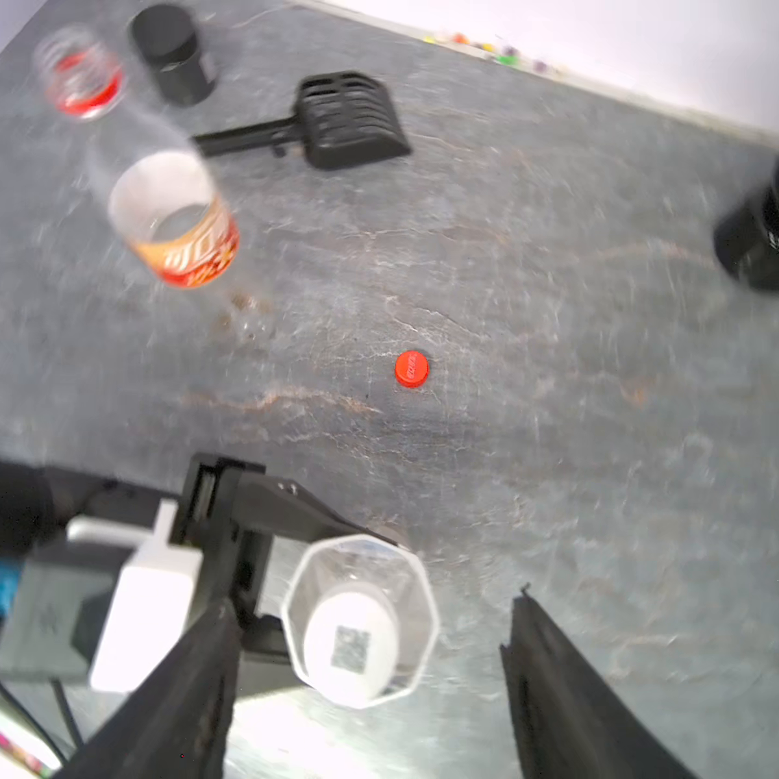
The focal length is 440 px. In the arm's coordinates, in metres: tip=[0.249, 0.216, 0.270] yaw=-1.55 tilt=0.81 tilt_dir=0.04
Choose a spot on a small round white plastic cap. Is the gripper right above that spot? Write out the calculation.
Small round white plastic cap: at (350, 644)
Where the gripper would land: (377, 572)
Error right in the picture ≈ -0.007 m
Error up in the picture ≈ -0.011 m
Picture right, in the arm's axes = (cos(yaw), sin(yaw)) = (cos(-1.55), sin(-1.55)) = (0.021, -1.000)
Picture up, in the arm's axes = (-sin(yaw), cos(yaw)) = (1.000, 0.021)
Move = error right × picture right + error up × picture up = -0.007 × (0.021, -1.000) + (-0.011) × (1.000, 0.021) = (-0.011, 0.007) m
Target = tip + move = (0.249, 0.216) + (-0.011, 0.007) = (0.238, 0.223) m
Distance to move = √((-0.011)² + 0.007²) = 0.013 m
Lined up (within 0.02 m)? 0.013 < 0.02, so yes
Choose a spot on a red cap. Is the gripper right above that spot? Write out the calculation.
Red cap: at (411, 363)
Where the gripper would land: (377, 572)
Error right in the picture ≈ 0.030 m
Error up in the picture ≈ 0.158 m
Picture right, in the arm's axes = (cos(yaw), sin(yaw)) = (cos(-1.55), sin(-1.55)) = (0.021, -1.000)
Picture up, in the arm's axes = (-sin(yaw), cos(yaw)) = (1.000, 0.021)
Move = error right × picture right + error up × picture up = 0.030 × (0.021, -1.000) + 0.158 × (1.000, 0.021) = (0.159, -0.027) m
Target = tip + move = (0.249, 0.216) + (0.159, -0.027) = (0.408, 0.189) m
Distance to move = √(0.159² + (-0.027)²) = 0.161 m
Lined up (within 0.02 m)? 0.161 ≥ 0.02, so no
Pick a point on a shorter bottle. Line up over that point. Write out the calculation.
Shorter bottle: at (152, 182)
Where the gripper would land: (377, 572)
Error right in the picture ≈ -0.116 m
Error up in the picture ≈ 0.180 m
Picture right, in the arm's axes = (cos(yaw), sin(yaw)) = (cos(-1.55), sin(-1.55)) = (0.021, -1.000)
Picture up, in the arm's axes = (-sin(yaw), cos(yaw)) = (1.000, 0.021)
Move = error right × picture right + error up × picture up = -0.116 × (0.021, -1.000) + 0.180 × (1.000, 0.021) = (0.178, 0.120) m
Target = tip + move = (0.249, 0.216) + (0.178, 0.120) = (0.427, 0.336) m
Distance to move = √(0.178² + 0.120²) = 0.215 m
Lined up before moving (within 0.02 m)? 0.215 ≥ 0.02, so no
